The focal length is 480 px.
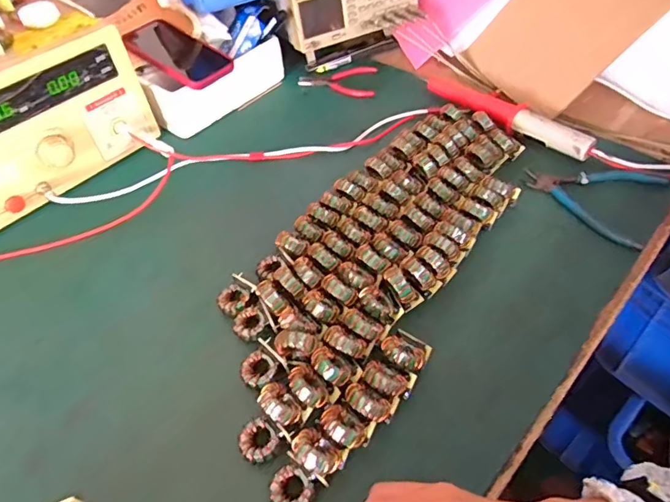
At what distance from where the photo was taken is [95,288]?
1.678ft

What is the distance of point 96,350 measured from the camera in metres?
0.47

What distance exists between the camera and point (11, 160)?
0.58 m

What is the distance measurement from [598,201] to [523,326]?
7.80 inches

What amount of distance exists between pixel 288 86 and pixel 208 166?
220mm

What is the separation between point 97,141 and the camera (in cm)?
61.5

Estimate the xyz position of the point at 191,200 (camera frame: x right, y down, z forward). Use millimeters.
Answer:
(-175, -62, 581)

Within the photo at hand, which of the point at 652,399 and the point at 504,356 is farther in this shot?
the point at 652,399

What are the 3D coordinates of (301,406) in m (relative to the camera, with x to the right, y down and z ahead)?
(-0.027, 0.126, 0.393)

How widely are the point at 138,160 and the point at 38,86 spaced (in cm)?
13.3

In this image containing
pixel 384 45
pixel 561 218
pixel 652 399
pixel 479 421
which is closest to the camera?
pixel 479 421

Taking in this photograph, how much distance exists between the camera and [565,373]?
41.2cm

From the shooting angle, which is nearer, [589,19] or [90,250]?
[90,250]

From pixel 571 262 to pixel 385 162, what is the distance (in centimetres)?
23.0

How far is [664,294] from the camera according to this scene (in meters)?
0.53

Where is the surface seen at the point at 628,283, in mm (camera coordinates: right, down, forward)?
(287, 31, 465)

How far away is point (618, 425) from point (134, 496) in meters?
0.60

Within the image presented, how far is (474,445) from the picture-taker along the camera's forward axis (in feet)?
1.26

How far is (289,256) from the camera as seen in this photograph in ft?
1.61

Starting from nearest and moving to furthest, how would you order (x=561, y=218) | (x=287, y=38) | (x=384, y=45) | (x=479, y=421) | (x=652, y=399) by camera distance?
(x=479, y=421) < (x=561, y=218) < (x=652, y=399) < (x=287, y=38) < (x=384, y=45)

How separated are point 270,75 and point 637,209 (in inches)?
21.07

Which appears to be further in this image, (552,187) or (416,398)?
(552,187)

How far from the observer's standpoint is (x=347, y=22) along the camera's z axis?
724mm
